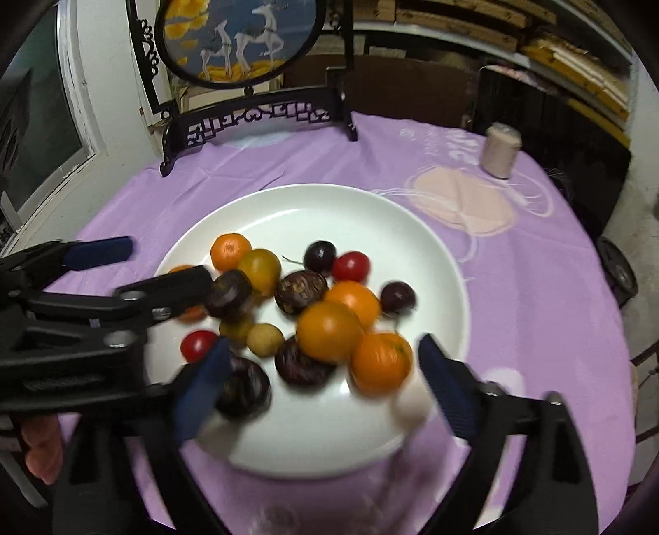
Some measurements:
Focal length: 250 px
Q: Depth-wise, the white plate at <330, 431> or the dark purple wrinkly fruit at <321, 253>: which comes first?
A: The white plate is nearer the lens.
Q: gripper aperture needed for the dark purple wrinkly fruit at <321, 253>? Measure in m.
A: roughly 0.024 m
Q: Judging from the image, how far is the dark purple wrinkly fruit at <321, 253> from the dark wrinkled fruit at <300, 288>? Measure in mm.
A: Around 35 mm, point to point.
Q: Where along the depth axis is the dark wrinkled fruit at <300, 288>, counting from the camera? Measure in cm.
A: Its depth is about 18.3 cm.
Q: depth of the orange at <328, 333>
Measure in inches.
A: Close to 5.3 in.
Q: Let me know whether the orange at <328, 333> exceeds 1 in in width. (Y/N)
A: Y
